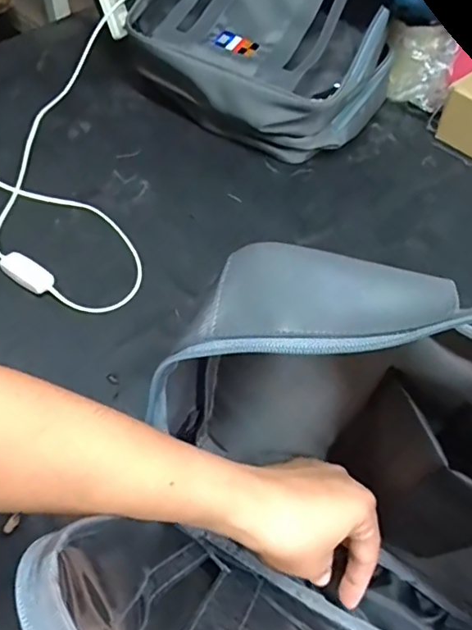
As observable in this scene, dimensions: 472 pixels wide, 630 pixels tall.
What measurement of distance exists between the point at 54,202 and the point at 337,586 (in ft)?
1.535

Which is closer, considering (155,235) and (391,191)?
(155,235)

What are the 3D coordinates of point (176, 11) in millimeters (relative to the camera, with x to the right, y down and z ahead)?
(-74, -377, 657)

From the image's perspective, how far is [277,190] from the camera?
0.626m

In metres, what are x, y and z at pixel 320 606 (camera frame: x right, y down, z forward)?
(0.056, 0.194, 0.369)

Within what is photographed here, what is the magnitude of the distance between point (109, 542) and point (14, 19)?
130.0 centimetres

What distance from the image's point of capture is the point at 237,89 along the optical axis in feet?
1.910

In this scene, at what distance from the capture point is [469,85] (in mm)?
651

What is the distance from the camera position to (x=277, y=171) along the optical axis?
0.647m

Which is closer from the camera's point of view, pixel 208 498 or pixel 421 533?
pixel 208 498

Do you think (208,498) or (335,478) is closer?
(208,498)

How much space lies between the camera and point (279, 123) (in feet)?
1.986

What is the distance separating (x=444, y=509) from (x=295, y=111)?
1.426 feet

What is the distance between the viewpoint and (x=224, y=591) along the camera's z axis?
0.334m

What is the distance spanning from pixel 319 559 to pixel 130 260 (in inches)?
13.58

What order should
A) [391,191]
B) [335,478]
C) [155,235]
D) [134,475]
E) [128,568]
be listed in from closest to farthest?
[134,475], [128,568], [335,478], [155,235], [391,191]

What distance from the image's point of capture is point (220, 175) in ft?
2.072

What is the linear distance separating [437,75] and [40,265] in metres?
0.542

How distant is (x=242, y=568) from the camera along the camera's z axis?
0.371m

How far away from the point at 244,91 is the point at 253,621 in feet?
1.625

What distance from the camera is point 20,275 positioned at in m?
0.515

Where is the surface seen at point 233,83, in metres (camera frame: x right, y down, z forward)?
(-0.003, -0.251, 0.578)

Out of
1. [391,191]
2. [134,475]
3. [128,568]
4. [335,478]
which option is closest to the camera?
[134,475]
